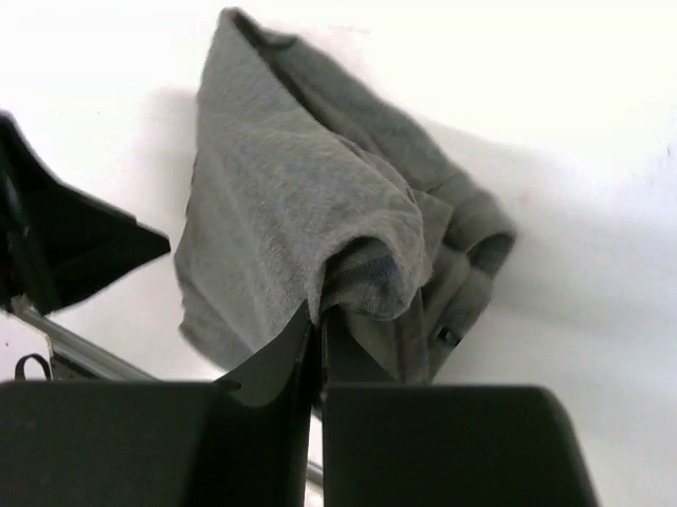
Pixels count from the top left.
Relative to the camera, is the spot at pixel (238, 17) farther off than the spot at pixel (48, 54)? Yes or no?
No.
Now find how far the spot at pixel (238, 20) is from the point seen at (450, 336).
About 25.3 cm.
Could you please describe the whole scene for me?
A dark gripper reaches in from the bottom of the view, with its tips at a crumpled piece of grey fabric on a white surface. A black pointed object comes in from the left, and a greyish bar runs diagonally near the lower left. Soft shadows fall on the surface to the right of the fabric.
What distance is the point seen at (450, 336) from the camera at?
About 26.4 cm.
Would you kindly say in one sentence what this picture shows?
It shows a dark robot gripper at a folded grey cloth lying on a plain white surface.
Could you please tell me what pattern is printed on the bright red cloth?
The cloth is actually plain grey.
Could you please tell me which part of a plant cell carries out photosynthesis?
The chloroplast
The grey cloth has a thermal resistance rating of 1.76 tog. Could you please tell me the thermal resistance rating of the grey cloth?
1.76 tog
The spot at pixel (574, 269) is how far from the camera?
About 25.3 cm.
